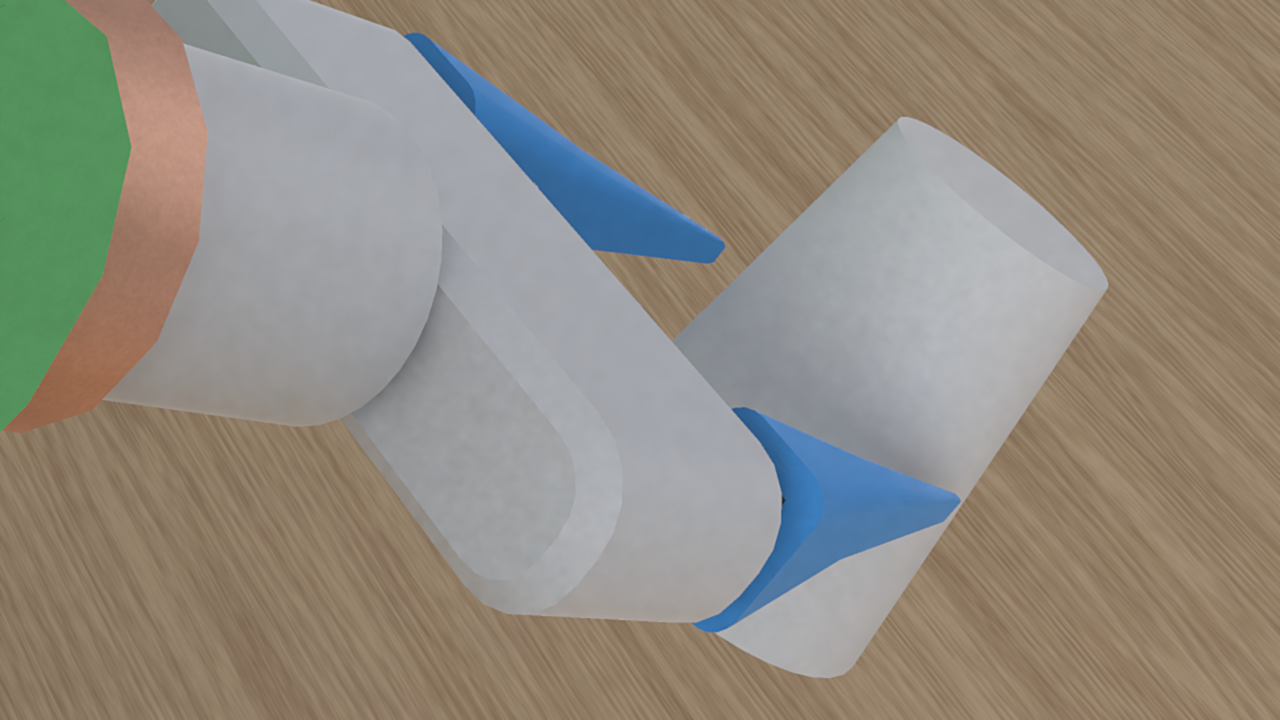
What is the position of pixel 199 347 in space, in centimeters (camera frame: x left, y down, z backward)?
(6.3, -0.2, -33.6)

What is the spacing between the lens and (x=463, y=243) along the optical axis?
377 mm

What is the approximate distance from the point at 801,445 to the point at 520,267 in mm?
62

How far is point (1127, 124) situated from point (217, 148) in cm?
216.2

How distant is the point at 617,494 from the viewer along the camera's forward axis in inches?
13.81

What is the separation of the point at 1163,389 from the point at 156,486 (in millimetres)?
899

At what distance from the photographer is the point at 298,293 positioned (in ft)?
1.127

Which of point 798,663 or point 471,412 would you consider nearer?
point 471,412

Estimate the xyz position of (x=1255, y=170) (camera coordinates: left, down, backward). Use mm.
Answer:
(-625, -193, -2388)

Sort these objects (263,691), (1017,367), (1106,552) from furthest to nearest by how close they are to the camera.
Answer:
(1106,552)
(263,691)
(1017,367)

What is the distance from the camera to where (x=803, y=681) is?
1793 mm

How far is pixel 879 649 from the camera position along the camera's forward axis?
1830mm

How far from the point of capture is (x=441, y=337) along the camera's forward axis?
36.9 centimetres

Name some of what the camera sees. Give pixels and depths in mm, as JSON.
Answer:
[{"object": "cup", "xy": [894, 353], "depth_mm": 487}]

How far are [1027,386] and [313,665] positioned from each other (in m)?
1.281

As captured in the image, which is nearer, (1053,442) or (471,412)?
(471,412)

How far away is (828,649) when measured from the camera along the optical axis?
1.684 ft

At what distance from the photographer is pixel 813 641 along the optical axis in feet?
1.670
